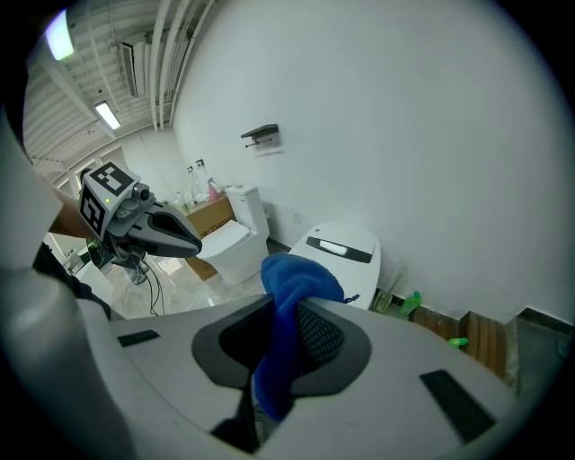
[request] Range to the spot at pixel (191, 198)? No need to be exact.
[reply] around 1.27 m
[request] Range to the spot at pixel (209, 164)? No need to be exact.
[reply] around 1.79 m
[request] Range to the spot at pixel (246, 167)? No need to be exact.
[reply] around 1.17 m
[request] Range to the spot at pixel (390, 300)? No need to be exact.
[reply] around 0.71 m
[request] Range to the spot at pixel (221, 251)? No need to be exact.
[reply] around 0.91 m
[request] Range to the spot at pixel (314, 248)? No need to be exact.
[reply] around 0.64 m
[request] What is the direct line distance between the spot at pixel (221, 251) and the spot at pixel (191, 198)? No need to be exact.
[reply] around 0.83 m
